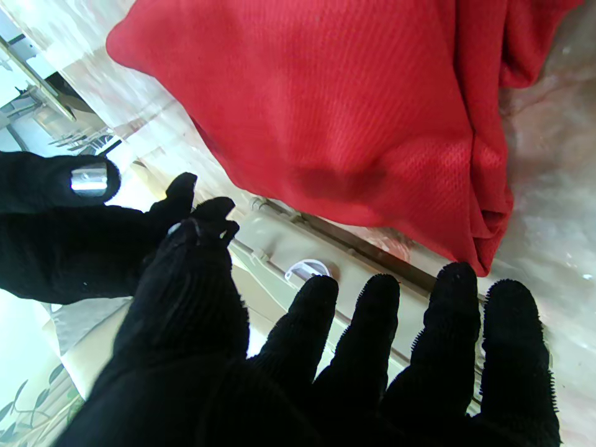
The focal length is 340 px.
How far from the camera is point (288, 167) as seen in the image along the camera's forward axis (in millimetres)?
175

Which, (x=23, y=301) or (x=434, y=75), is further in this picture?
(x=23, y=301)

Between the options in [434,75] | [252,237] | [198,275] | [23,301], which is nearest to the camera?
[198,275]

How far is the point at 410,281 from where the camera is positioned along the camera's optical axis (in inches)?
9.90

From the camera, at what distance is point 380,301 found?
0.134 meters

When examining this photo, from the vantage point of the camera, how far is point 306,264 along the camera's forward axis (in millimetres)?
239

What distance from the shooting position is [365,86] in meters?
0.102

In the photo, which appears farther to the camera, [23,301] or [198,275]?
[23,301]

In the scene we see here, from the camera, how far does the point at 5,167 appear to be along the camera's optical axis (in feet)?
0.464

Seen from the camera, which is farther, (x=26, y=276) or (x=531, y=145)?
(x=26, y=276)

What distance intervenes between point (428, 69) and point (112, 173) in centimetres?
13.6

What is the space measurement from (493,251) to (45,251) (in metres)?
0.220

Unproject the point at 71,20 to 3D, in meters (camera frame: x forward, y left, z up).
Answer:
(0.367, 0.241, 0.215)

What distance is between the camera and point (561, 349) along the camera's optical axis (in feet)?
0.620

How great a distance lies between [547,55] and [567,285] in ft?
0.357

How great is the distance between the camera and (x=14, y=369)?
2.182ft

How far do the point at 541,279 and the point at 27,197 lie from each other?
0.772 ft

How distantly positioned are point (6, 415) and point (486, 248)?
0.819m

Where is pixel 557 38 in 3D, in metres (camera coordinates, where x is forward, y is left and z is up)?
(0.089, -0.070, 0.050)

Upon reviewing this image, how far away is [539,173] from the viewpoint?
0.121 meters

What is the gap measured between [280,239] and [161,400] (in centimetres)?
22.8

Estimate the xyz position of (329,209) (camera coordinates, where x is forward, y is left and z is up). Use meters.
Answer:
(0.192, -0.019, 0.008)

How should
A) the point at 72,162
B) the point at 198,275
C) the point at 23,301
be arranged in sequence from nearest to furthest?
the point at 198,275 → the point at 72,162 → the point at 23,301
